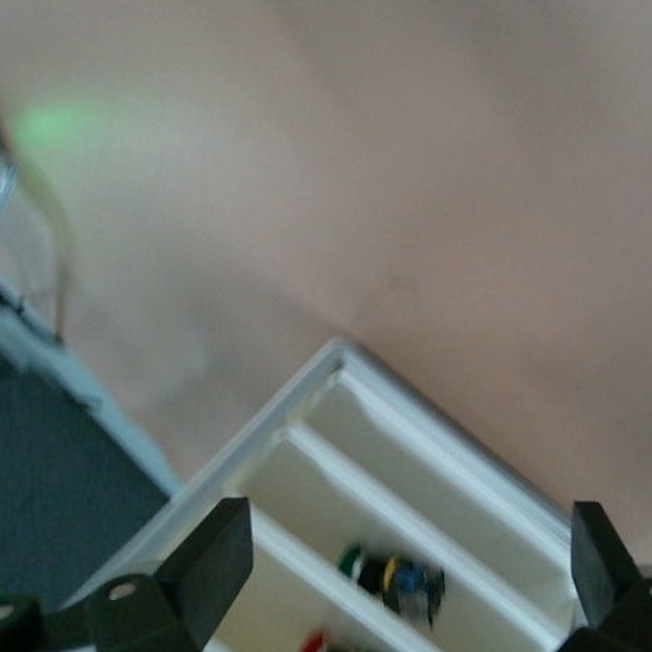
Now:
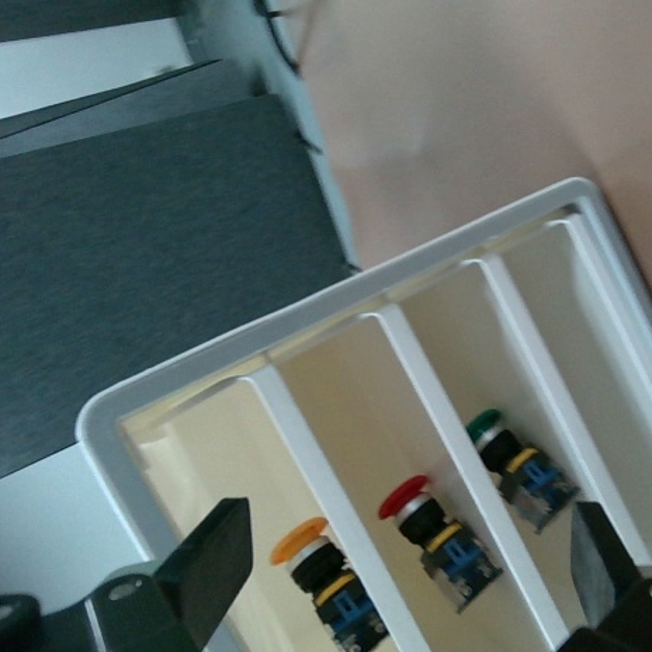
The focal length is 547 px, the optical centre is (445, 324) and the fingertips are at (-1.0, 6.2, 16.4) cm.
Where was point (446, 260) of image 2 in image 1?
[261, 444]
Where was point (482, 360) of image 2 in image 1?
[326, 509]
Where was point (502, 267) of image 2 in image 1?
[309, 429]
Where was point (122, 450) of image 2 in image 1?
out of view
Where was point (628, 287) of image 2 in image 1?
[410, 404]
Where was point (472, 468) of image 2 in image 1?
[358, 598]
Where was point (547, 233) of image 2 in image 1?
[332, 390]
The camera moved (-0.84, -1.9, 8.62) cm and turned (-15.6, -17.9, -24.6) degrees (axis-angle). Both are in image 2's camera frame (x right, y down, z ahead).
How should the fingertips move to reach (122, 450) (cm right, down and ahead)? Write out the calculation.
Match in image 1: out of view, so can't triangulate
Depth by eye ~ 20.6 cm
Right of the camera = (x - centre x) * depth / focal length = (122 - 445) * 20.6 / 547 = -12.2 cm
Down from the camera = (y - centre y) * depth / focal length = (450 - 324) * 20.6 / 547 = 4.7 cm
From the fingertips = (right, down, depth) - fingertips = (-12.2, 4.7, 20.6) - (-1.0, 6.2, 16.4) = (-11.2, -1.5, 4.2) cm
If I closed now, would that point be between the fingertips? no
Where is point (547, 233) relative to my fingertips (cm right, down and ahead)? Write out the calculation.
Match in image 1: (332, 390)
Lens distortion: small
With the camera's turn undone = (332, 390) rotated by (15.6, 17.9, 24.6) degrees = (515, 227)
Disparity in x = 515 - 547 = -32 px
Pixels from centre = 515 - 445 = 70 px
Depth = (focal length * move right - pixels from centre * move ahead) / disparity = (547 * (-0.84) - 70 * 8.62) / (-32) = (-459.48 - 603.4) / (-32) = -1062.88 / (-32) = 33.2 cm
Right of the camera = (x - centre x) * depth / focal length = (547 - 445) * 33.2 / 547 = 6.2 cm
Down from the camera = (y - centre y) * depth / focal length = (233 - 324) * 33.2 / 547 = -5.5 cm
From the fingertips = (right, down, depth) - fingertips = (6.2, -5.5, 33.2) - (-1.0, 6.2, 16.4) = (7.2, -11.7, 16.8) cm
If I closed now, would that point be between the fingertips? no
